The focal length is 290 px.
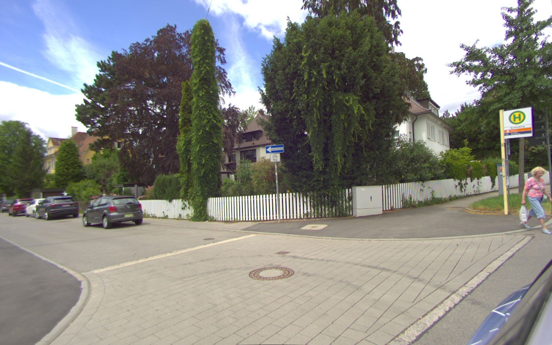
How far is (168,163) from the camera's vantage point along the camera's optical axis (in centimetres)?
2720

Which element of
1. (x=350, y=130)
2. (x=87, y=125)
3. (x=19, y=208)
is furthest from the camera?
(x=87, y=125)

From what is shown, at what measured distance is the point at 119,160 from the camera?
102 feet

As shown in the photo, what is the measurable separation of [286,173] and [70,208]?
18124 millimetres

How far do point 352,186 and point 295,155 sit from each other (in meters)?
2.59

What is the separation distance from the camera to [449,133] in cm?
3362

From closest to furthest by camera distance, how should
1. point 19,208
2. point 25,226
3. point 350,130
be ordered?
point 350,130, point 25,226, point 19,208

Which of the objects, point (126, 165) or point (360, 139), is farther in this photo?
point (126, 165)

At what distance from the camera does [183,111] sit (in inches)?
561

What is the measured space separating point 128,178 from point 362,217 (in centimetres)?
3496

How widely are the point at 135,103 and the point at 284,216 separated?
71.6 feet

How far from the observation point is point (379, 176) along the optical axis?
459 inches

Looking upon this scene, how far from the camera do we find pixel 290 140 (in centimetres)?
1235

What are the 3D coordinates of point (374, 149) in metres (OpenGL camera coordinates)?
(4.14, 0.79, -11.59)

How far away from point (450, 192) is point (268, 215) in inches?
393

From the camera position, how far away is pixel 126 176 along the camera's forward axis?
3753 centimetres

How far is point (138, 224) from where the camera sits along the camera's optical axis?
14138 mm

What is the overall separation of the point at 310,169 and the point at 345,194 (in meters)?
1.71

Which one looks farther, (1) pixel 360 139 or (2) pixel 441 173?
(2) pixel 441 173

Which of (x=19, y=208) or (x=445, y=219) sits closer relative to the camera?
(x=445, y=219)

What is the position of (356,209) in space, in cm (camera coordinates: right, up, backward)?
(327, -150, -1108)

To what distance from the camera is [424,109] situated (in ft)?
81.3

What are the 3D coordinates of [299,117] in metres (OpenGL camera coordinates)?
(0.99, 1.83, -10.53)
